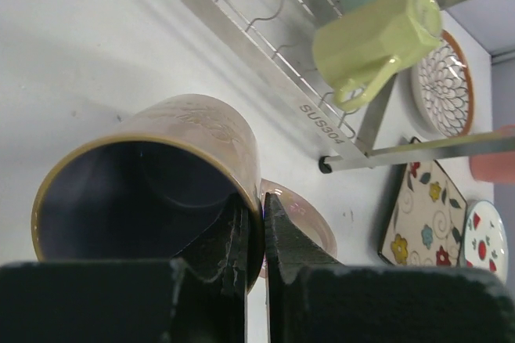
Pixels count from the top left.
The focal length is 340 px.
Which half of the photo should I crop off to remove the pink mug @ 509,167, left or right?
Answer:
right
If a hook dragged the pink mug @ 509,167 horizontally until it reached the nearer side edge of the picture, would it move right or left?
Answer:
right
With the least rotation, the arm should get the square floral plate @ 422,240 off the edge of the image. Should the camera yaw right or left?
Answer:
left
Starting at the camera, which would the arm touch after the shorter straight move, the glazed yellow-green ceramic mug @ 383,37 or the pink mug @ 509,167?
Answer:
the glazed yellow-green ceramic mug
